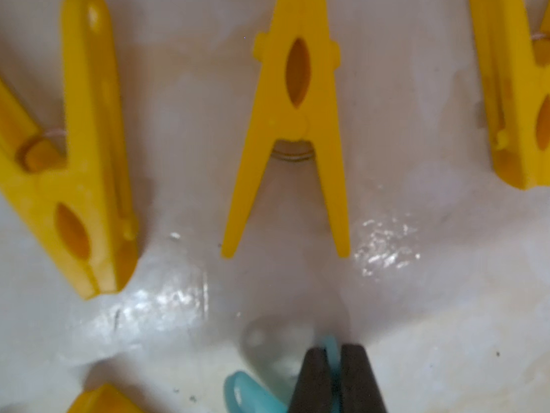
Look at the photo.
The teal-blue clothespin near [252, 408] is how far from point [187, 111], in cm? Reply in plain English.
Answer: Between point [187, 111] and the teal-blue clothespin near [252, 408], the distance is 8.2 cm.
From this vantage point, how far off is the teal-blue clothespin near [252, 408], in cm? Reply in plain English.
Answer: The estimated depth of the teal-blue clothespin near [252, 408] from the camera is 10.6 cm.
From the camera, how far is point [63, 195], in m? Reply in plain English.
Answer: In this image, the depth of point [63, 195] is roughly 0.072 m.
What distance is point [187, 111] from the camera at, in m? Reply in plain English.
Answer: The camera sees point [187, 111] at a depth of 0.077 m.
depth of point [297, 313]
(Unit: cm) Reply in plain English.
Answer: Relative to the camera, point [297, 313] sits at a depth of 9.8 cm.
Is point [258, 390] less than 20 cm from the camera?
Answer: Yes.
